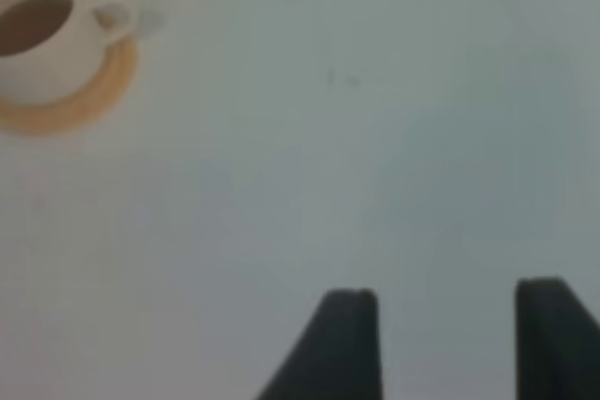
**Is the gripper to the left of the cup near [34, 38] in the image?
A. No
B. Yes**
A.

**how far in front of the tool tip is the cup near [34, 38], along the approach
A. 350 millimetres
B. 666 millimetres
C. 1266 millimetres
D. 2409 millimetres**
A.

